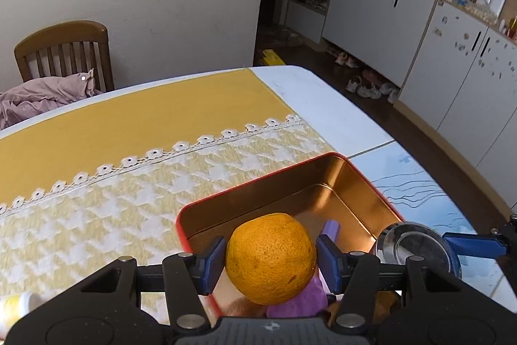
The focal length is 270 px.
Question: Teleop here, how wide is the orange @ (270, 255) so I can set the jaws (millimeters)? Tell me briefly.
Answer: The width of the orange @ (270, 255) is 48 millimeters.

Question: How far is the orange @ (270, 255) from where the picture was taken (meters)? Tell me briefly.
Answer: In camera coordinates, the orange @ (270, 255) has a depth of 0.130 meters.

